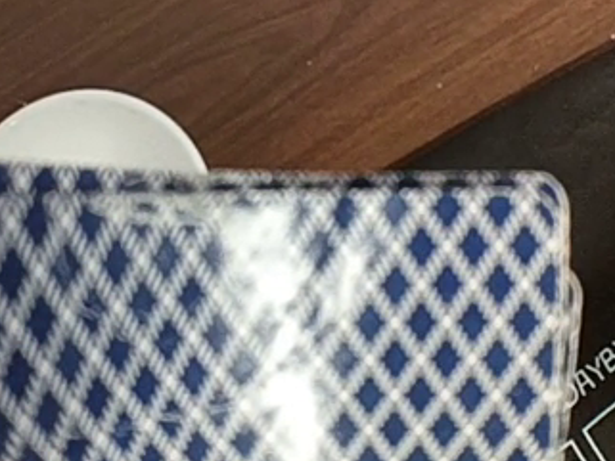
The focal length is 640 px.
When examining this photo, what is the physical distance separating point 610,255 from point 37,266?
281 millimetres

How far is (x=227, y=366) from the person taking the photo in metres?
0.05

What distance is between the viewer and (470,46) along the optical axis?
1.002 ft

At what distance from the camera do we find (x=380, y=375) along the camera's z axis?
0.170ft

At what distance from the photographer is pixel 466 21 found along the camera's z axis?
1.011ft

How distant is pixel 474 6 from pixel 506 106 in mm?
59

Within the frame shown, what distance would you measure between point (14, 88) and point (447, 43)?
0.744 feet

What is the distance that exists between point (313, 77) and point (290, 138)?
3.3 cm

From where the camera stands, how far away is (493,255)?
52mm

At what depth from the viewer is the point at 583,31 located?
305mm

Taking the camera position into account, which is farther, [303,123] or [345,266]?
[303,123]

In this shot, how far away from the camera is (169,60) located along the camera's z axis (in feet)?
1.02

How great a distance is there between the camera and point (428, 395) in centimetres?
5.3

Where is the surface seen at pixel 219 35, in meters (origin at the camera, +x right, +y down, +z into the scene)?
(-0.045, -0.098, 0.312)

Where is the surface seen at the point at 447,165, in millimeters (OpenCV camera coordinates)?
(64, -30, 290)

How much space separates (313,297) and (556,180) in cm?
26.2

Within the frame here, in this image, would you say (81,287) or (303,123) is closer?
(81,287)

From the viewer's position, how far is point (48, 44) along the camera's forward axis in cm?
31.6

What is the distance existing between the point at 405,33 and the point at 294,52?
2.23 inches

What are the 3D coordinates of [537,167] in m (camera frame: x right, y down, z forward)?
(0.107, -0.028, 0.286)
